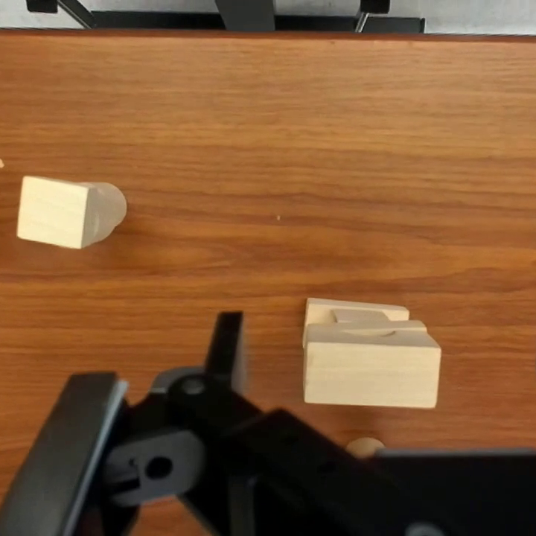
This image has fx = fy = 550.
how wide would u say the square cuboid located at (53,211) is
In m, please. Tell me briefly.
To fit around the square cuboid located at (53,211), the fingers should spread 0.032 m.
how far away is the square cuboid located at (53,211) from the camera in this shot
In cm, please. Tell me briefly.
Measured from the camera, the square cuboid located at (53,211) is 25.9 cm away.
